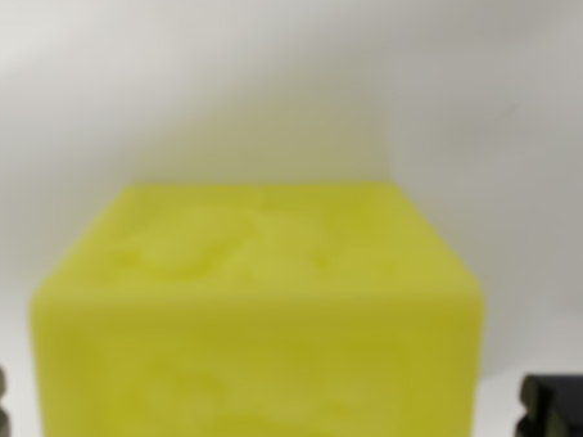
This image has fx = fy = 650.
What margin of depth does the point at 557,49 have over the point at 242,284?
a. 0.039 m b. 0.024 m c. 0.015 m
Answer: a
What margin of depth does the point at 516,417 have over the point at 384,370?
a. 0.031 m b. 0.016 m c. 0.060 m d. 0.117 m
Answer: c
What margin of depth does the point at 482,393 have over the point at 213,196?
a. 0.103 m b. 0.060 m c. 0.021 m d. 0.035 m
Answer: c
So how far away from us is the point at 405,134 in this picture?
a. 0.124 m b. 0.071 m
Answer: a
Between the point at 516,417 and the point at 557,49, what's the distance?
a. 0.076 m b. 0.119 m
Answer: a
